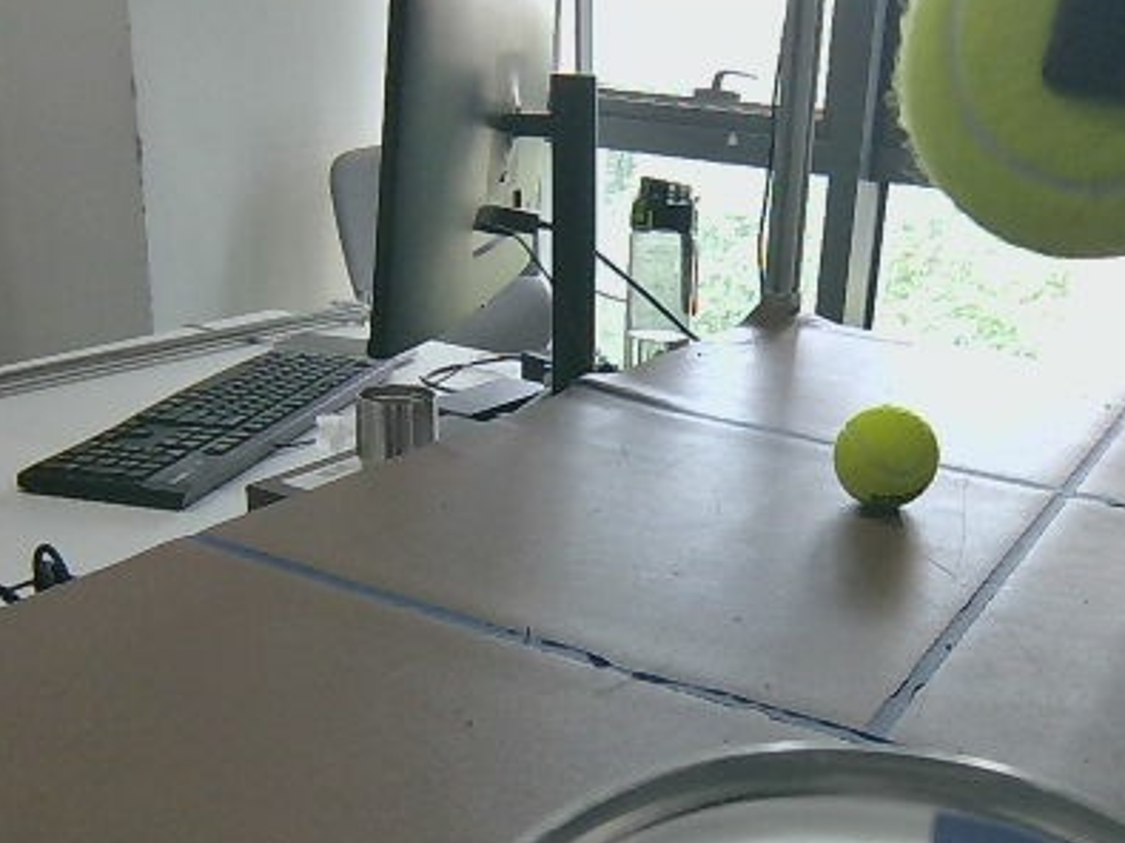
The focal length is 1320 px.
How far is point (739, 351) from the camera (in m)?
1.242
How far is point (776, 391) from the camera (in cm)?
111.9
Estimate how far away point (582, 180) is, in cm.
114.2
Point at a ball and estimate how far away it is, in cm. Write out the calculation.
Position in the image: (884, 457)
Opposite edges: (835, 457), (938, 457)
Size in pixels = 938 − 835 = 103 px
Actual size ≈ 6.4 cm
Depth = focal length × actual size / size in pixels = 1320 × 6.4 / 103 = 82.0 cm
